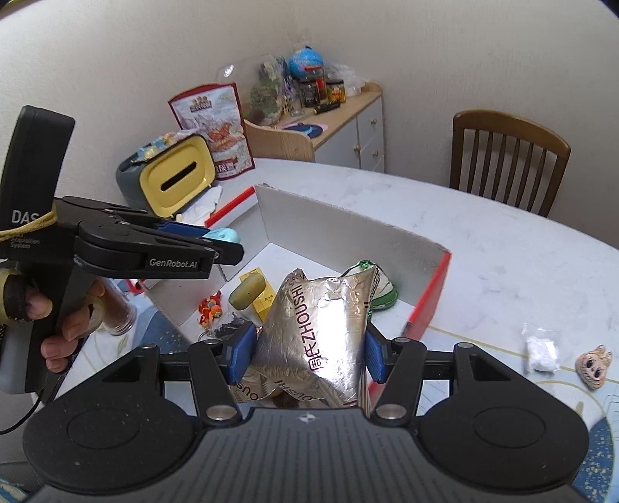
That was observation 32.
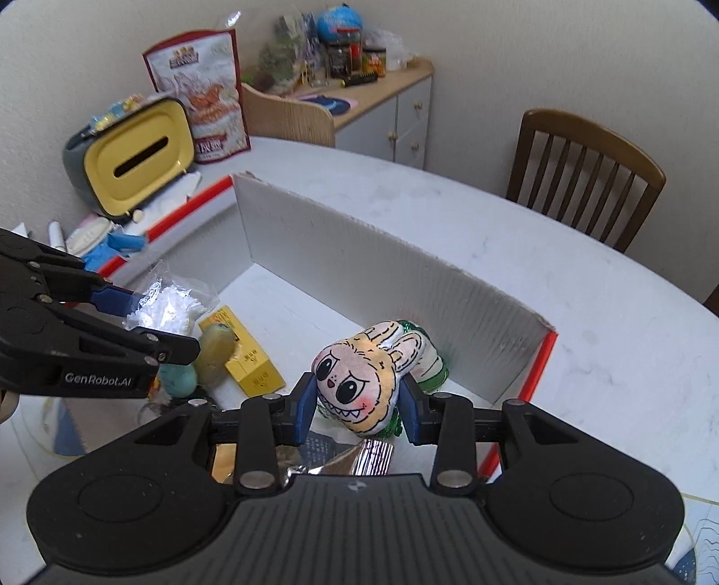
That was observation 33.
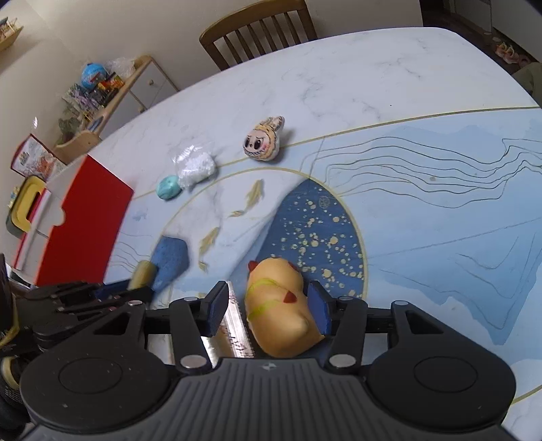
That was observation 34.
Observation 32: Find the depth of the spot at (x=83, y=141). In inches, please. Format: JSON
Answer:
{"value_in": 18.0}
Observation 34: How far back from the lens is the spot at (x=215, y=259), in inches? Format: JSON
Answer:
{"value_in": 9.8}
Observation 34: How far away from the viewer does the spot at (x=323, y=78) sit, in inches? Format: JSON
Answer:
{"value_in": 12.6}
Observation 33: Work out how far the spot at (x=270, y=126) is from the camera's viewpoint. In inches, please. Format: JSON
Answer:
{"value_in": 21.3}
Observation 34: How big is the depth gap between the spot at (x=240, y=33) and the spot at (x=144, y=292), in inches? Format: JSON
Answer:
{"value_in": 22.4}
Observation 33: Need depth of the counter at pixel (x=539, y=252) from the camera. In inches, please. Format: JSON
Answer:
{"value_in": 14.0}
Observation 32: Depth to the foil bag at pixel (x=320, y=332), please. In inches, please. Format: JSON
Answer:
{"value_in": 4.5}
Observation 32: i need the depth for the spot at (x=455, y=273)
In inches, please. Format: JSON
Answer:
{"value_in": 14.4}
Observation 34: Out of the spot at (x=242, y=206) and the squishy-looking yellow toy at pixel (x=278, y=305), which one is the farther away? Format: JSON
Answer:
{"value": "spot at (x=242, y=206)"}
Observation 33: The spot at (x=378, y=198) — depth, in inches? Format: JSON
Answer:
{"value_in": 16.4}
